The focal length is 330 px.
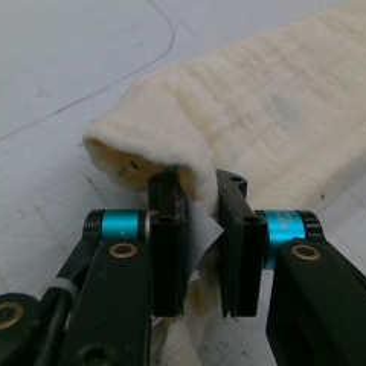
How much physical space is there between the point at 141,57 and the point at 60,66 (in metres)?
0.036

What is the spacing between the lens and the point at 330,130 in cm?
12.6

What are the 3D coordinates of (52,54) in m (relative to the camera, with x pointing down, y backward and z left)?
(-0.057, -0.143, 0.058)

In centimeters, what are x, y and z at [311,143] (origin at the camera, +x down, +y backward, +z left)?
(-1.4, -12.4, -4.7)

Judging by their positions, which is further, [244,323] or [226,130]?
[226,130]

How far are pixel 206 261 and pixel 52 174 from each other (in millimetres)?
64

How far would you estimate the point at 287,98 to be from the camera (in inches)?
5.14

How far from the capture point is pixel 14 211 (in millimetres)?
107

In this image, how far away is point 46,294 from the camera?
0.203 feet

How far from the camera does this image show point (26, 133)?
0.121 m

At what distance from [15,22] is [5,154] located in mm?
74

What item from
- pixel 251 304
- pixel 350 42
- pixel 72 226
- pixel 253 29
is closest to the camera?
pixel 251 304

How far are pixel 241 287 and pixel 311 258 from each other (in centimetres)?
1.8

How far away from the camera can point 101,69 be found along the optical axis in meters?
0.143

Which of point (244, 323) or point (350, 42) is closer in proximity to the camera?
point (244, 323)

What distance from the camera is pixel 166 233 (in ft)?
0.245

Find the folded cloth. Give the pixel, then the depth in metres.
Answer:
(296, 114), 0.128 metres

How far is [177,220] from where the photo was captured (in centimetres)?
7.6
